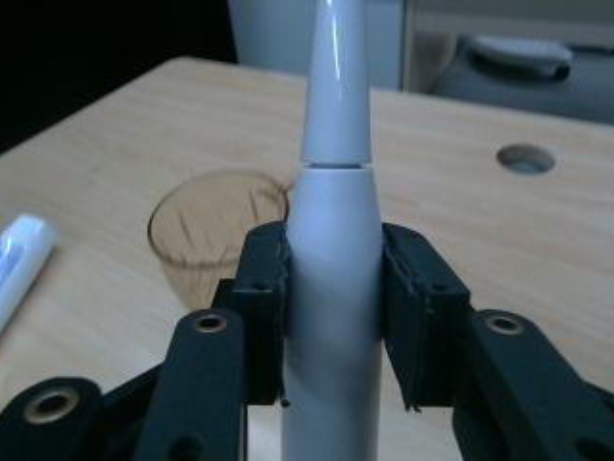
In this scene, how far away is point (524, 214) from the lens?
33.8 cm

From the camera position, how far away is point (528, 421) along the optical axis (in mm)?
51

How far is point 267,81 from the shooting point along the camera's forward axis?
575 mm

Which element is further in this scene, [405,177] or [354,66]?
[405,177]

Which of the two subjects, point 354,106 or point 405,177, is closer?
point 354,106

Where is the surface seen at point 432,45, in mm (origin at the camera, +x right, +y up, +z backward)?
(466, 688, -1556)

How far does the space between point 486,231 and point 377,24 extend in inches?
49.30

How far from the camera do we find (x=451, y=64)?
1.793 m

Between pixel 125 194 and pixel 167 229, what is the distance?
0.215m

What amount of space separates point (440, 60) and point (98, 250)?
5.507ft

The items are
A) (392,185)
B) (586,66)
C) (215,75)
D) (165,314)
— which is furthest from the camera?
(586,66)

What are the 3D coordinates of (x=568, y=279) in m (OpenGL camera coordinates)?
(0.179, -0.033, -0.289)

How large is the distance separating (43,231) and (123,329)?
122 millimetres

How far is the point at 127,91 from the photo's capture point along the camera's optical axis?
1.995 ft

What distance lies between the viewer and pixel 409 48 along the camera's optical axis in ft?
4.588

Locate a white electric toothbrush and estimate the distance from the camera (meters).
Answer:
(332,260), 0.089 meters

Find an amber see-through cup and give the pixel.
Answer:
[212, 239]

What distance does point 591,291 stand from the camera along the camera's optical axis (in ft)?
0.919

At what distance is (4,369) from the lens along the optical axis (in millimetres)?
281
